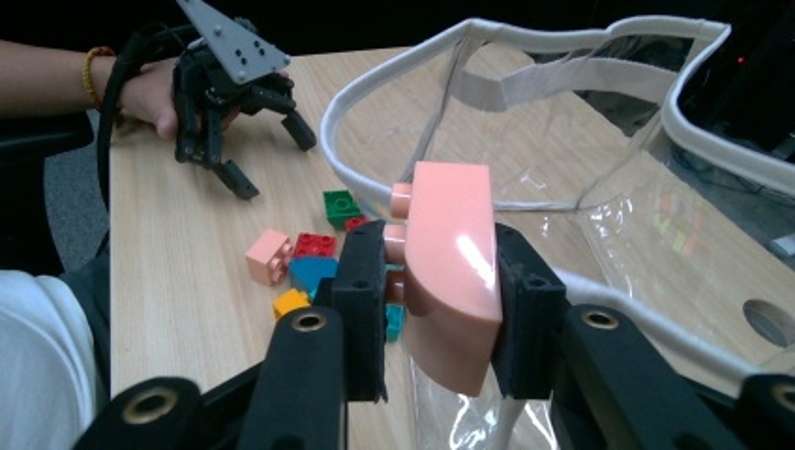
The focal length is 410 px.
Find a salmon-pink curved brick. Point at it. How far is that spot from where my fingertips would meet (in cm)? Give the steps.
Where the fingertips would meet: at (429, 248), depth ≈ 11.2 cm
Salmon-pink curved brick: at (269, 255), depth ≈ 30.6 cm
Forward = object depth - fingertip depth = 30.6 - 11.2 = 19.4 cm
Right of the fingertips ≈ -10.5 cm
Down from the fingertips ≈ 1.7 cm
Distance = √(forward² + right² + down²) = √(19.4² + (-10.5)² + 1.7²) = 22.1 cm
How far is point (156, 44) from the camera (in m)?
0.348
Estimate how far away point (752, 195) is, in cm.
158.1
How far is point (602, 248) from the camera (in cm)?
40.0
